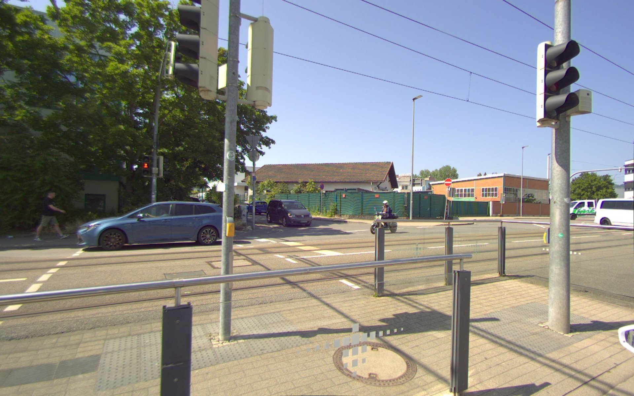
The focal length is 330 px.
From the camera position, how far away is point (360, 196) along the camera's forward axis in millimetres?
26330

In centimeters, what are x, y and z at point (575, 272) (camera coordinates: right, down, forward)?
(511, 139, 648)

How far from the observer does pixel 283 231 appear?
1600 cm

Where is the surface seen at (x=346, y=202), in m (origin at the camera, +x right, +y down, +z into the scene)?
(2.24, 0.15, 26.96)

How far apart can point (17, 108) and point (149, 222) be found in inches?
423

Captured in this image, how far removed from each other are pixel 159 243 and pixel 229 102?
922cm

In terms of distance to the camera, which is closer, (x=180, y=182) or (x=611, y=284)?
(x=611, y=284)

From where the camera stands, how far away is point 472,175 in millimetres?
49780

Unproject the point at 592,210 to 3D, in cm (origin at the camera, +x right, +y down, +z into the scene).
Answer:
(1882, 66, 2244)

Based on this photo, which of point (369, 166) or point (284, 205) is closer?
point (284, 205)

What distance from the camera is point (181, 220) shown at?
34.3 ft

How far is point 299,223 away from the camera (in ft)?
67.2

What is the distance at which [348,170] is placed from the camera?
153 feet

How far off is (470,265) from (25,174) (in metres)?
15.2

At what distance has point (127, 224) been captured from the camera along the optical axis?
9690mm

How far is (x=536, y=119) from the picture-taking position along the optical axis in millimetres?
3593

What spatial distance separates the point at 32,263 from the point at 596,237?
1873 cm

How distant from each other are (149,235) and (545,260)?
10.0 meters

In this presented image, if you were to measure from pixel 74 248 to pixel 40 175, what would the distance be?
15.4 ft

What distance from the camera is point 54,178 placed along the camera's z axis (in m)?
12.2

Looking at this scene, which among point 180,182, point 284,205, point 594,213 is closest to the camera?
point 180,182

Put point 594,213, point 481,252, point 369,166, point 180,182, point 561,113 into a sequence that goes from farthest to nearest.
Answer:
point 369,166 > point 594,213 > point 180,182 > point 481,252 > point 561,113
